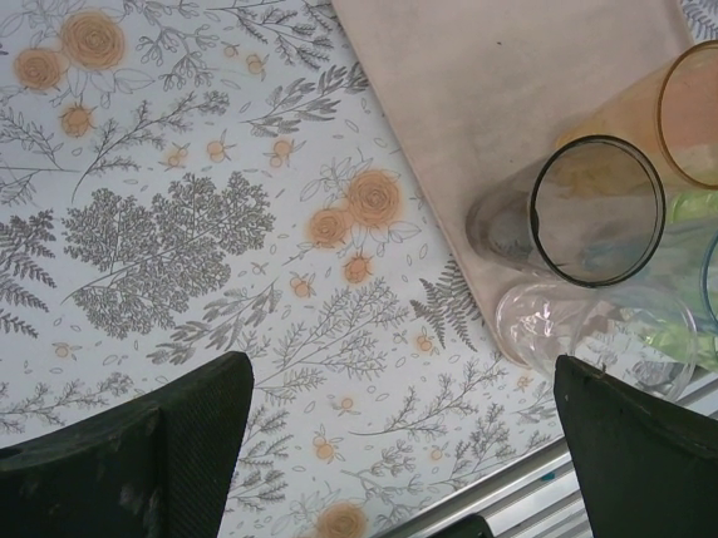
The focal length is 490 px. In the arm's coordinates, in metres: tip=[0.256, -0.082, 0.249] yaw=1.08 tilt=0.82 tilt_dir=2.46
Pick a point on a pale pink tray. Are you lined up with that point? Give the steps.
Pale pink tray: pixel (478, 80)
Going straight down, the gripper lands at: (343, 306)
Offset right in the picture ≈ 0.109 m
Offset up in the picture ≈ 0.178 m
Picture right, in the arm's axes = (cos(yaw), sin(yaw)) = (cos(1.08), sin(1.08)) = (0.471, 0.882)
Picture up, in the arm's axes = (-sin(yaw), cos(yaw)) = (-0.882, 0.471)
Move = offset right · picture right + offset up · picture up = 0.109 · (0.471, 0.882) + 0.178 · (-0.882, 0.471) = (-0.106, 0.180) m
New position = tip + move = (0.256, -0.082) + (-0.106, 0.180) = (0.150, 0.098) m
Length of the move = √((-0.106)² + 0.180²) = 0.209 m
Lined up (within 0.02 m)? 0.209 ≥ 0.02, so no
